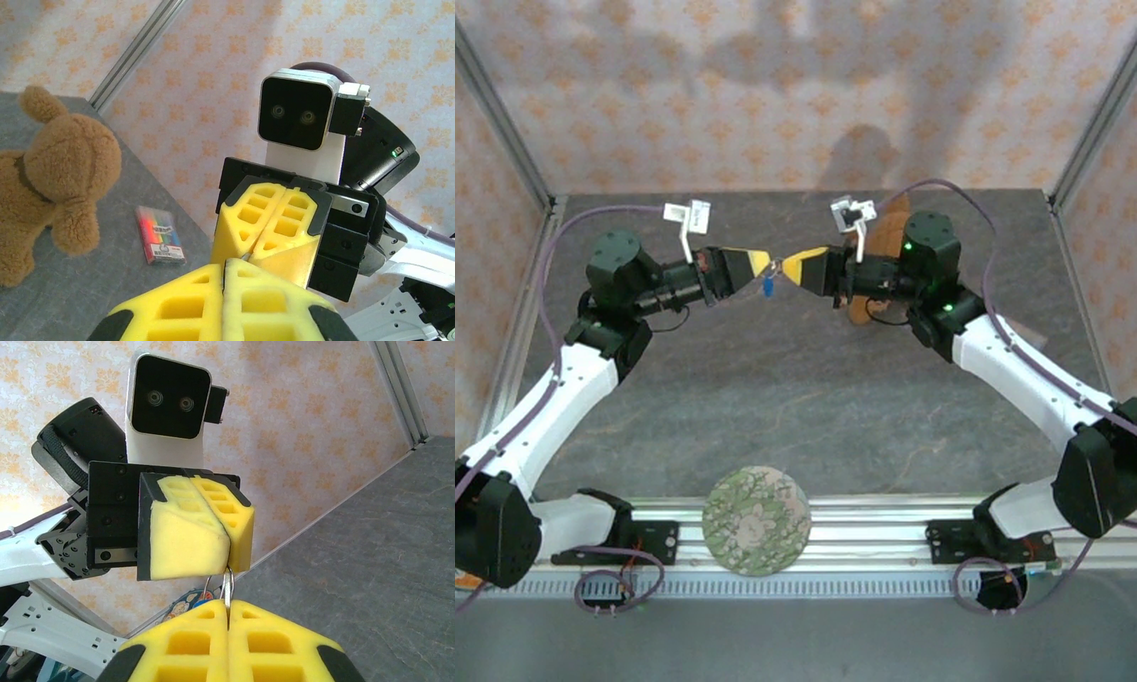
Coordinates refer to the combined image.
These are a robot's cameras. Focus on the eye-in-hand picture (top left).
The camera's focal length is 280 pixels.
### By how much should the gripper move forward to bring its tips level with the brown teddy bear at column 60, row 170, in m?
0.214

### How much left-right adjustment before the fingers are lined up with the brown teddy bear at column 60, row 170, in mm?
left: 191

